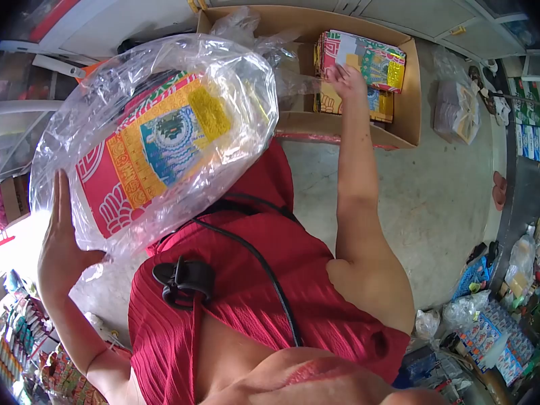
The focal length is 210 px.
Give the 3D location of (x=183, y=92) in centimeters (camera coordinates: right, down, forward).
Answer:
(-12.3, -15.7, 24.8)

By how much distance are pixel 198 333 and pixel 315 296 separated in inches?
4.33

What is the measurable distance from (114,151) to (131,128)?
0.046 m

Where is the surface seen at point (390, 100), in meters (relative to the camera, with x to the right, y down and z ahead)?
(0.454, -0.391, 0.626)

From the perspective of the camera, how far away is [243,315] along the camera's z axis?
15.4 centimetres

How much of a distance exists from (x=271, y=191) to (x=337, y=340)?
34.3cm

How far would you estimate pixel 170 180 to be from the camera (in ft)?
0.923

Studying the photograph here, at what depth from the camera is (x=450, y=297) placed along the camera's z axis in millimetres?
1047

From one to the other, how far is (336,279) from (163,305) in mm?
183

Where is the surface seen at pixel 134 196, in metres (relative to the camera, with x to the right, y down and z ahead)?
(-0.206, -0.010, 0.268)

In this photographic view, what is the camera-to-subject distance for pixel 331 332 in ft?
0.437

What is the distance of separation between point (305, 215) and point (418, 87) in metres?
0.676

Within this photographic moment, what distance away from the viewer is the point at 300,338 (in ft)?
0.438

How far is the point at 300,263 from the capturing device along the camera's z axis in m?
0.202

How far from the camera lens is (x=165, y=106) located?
0.826 ft

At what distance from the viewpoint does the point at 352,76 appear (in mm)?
373

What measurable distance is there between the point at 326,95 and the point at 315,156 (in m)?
0.233

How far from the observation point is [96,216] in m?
0.252
